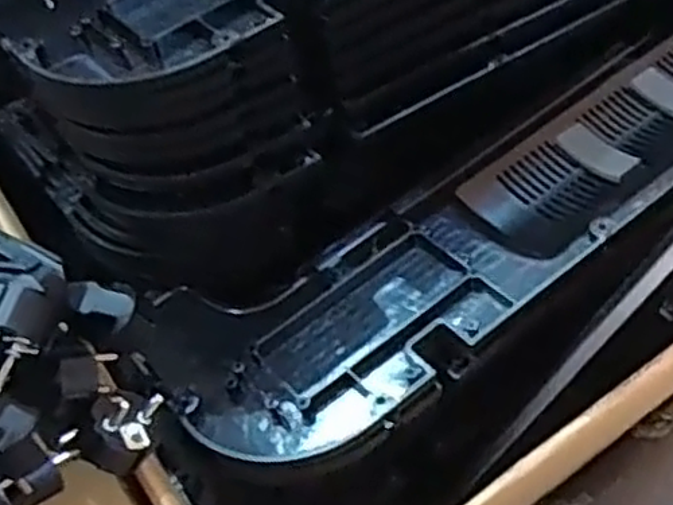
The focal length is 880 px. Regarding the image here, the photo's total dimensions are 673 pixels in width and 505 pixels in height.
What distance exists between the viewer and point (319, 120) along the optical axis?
498 mm

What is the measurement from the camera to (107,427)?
1.369 ft

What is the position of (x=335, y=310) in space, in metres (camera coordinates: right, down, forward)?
(0.000, 0.033, 0.503)

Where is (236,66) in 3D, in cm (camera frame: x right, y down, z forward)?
(-5.1, -9.4, 45.5)

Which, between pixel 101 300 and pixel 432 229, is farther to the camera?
pixel 432 229

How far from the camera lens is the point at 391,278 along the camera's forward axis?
0.506 metres

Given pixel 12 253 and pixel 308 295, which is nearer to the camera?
pixel 12 253

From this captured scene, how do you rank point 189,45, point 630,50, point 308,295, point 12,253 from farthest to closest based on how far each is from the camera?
1. point 630,50
2. point 308,295
3. point 189,45
4. point 12,253

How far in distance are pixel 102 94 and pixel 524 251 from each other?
24.5 cm

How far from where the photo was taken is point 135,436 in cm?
42.5

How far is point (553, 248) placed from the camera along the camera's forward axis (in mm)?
507

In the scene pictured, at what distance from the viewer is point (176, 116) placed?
0.455 meters

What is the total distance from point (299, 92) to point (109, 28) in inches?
4.20

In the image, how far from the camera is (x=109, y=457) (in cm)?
42.1

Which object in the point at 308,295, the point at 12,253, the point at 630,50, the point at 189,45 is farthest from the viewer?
the point at 630,50

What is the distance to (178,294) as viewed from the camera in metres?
0.531

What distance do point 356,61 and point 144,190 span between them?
137 mm

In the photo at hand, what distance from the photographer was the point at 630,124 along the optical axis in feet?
1.857

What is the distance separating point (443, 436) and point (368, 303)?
9.8 cm

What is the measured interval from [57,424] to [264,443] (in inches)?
4.07

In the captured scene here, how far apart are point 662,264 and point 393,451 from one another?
18.7 cm

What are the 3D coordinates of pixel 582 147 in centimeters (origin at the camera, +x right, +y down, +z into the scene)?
(15.5, -6.6, 55.8)

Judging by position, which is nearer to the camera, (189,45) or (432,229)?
(189,45)
